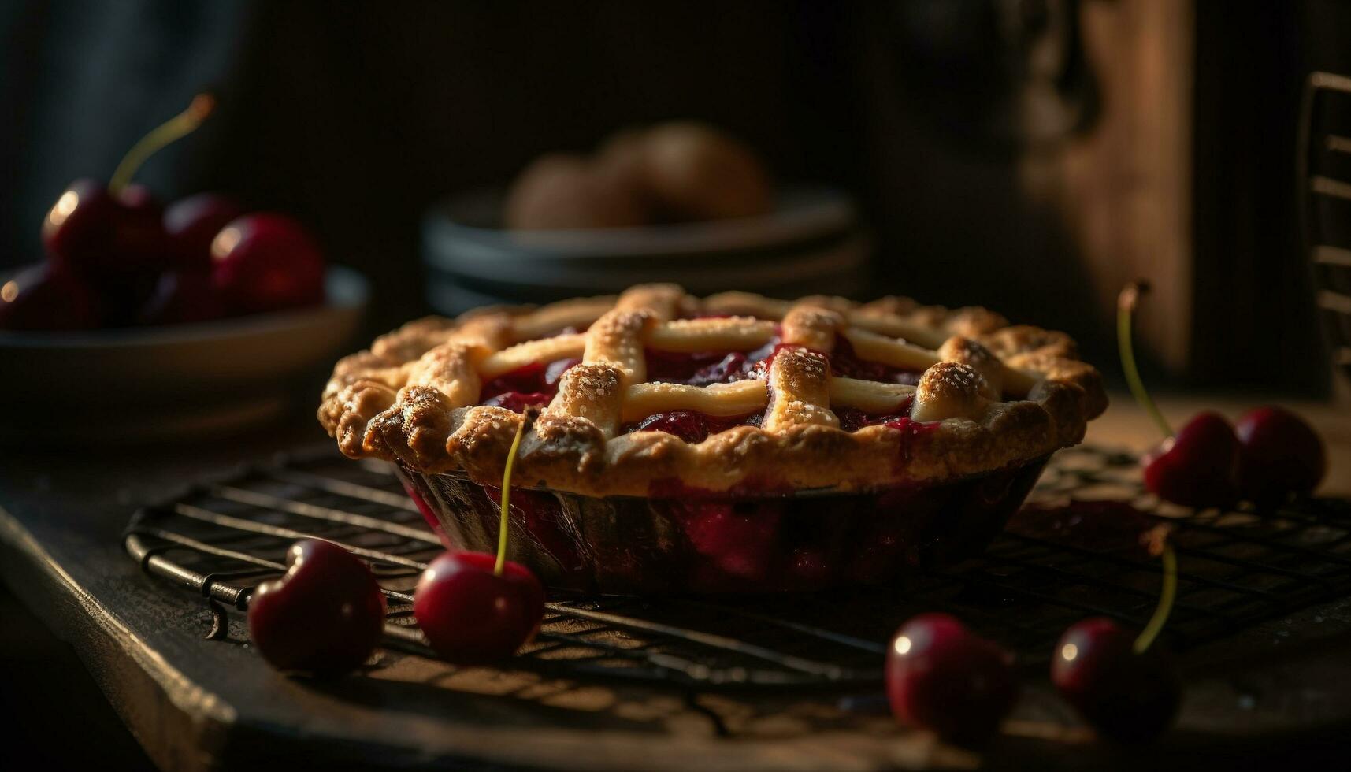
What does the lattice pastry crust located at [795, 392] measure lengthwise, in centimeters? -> 17.5 centimeters.
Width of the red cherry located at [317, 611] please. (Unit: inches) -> 1.1 inches.
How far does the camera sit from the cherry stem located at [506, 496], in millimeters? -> 419 millimeters.
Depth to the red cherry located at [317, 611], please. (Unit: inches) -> 16.1 inches.
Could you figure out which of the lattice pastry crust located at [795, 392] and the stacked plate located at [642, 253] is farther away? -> The stacked plate.
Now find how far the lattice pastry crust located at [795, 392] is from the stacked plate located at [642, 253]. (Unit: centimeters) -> 25.4 centimeters.
